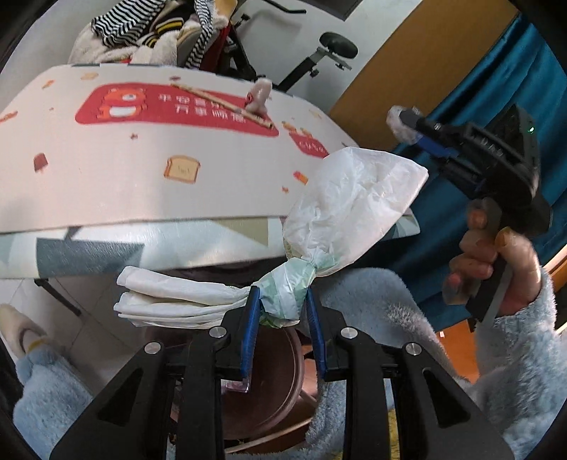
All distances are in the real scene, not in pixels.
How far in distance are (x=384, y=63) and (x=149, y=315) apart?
897 mm

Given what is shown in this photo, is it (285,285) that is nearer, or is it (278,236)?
(285,285)

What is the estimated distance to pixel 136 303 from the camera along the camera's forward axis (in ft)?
0.35

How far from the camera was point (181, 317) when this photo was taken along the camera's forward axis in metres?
0.11

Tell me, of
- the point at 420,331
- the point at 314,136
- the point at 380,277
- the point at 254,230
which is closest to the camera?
the point at 254,230

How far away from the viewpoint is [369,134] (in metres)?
0.74

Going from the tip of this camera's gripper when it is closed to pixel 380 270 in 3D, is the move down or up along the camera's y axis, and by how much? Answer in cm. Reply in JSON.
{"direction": "down", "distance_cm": 3.3}

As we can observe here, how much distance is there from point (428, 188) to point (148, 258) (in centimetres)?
67.7

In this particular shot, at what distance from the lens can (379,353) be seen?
6.6cm

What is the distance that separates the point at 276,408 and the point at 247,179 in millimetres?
360

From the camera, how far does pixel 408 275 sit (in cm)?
52.6

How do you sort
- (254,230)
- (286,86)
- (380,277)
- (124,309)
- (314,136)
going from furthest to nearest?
(286,86)
(314,136)
(380,277)
(254,230)
(124,309)

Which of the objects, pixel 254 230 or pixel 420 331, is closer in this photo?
pixel 254 230

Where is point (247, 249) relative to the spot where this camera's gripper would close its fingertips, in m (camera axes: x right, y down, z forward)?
(-0.036, -0.020, 0.093)

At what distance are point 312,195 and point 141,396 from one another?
0.14m

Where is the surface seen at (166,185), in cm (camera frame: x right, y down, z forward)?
(-12.3, -5.3, 20.5)

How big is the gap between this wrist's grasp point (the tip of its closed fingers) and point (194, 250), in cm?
10.4

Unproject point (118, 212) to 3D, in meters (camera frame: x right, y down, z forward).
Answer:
(-0.154, -0.022, 0.162)

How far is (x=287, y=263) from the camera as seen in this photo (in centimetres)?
12.2

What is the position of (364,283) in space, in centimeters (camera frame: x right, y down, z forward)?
(15.0, 8.7, 37.0)

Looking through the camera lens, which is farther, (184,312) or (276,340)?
(276,340)

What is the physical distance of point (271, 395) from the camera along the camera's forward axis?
1.066 feet

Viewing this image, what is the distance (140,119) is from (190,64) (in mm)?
568

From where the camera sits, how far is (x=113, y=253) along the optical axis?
0.480 ft

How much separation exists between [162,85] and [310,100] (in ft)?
3.61

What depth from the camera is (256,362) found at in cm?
42.9

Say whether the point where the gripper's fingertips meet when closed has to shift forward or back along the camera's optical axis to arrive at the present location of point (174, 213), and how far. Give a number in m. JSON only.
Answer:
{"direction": "forward", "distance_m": 0.064}
